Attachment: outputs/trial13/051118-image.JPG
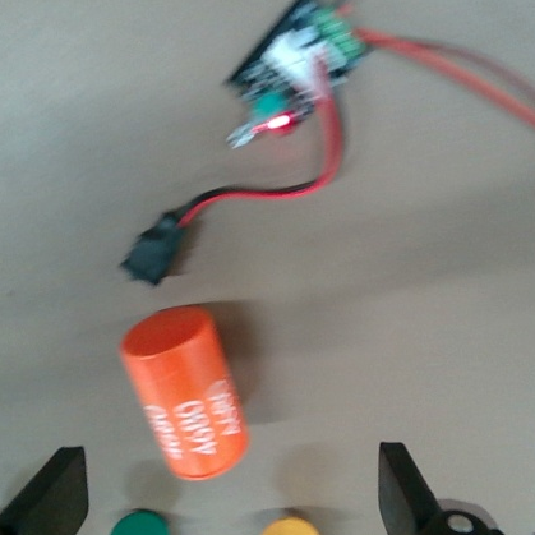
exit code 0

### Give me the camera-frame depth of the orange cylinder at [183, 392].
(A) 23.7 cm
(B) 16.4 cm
A

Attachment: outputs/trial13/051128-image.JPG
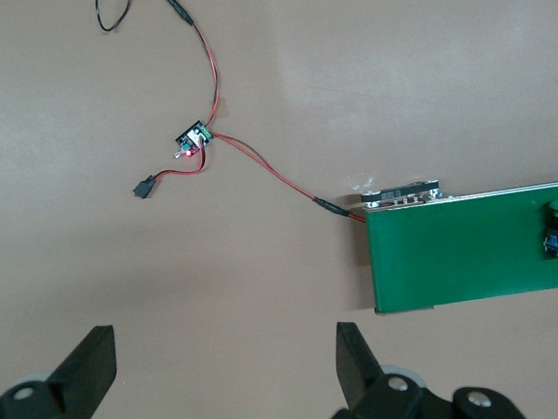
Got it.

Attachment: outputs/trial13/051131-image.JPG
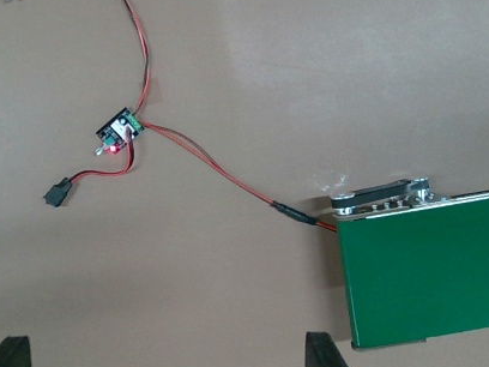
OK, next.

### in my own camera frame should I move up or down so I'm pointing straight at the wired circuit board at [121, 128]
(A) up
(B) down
A

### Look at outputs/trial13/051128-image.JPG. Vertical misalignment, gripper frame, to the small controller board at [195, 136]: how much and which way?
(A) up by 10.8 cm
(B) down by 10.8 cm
A

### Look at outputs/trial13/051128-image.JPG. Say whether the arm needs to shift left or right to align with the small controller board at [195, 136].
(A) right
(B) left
B

